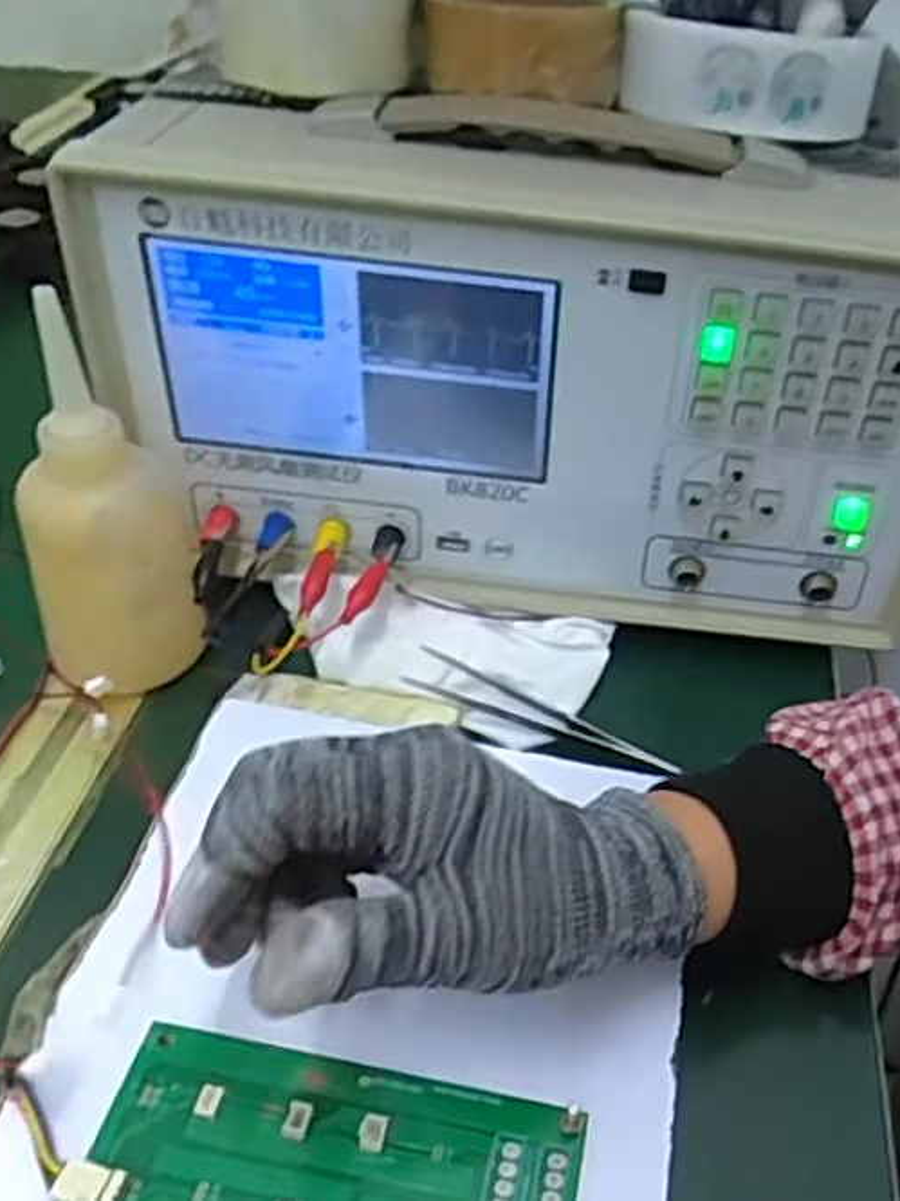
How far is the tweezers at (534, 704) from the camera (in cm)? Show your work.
Edges: (423, 652), (679, 773)
Actual span parallel to the image plane ≈ 11.9 cm
Span in pixels = √((679 - 423)² + (773 - 652)²) = 283 px
Focal length ≈ 1050 px
Distance = focal length × actual span / span in pixels = 1050 × 11.9 / 283 = 44.2 cm
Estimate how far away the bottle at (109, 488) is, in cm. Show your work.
Edges: (50, 285), (145, 694)
Actual span parallel to the image plane ≈ 16.5 cm
Span in pixels = √((145 - 50)² + (694 - 285)²) = 420 px
Distance = focal length × actual span / span in pixels = 1050 × 16.5 / 420 = 41.2 cm
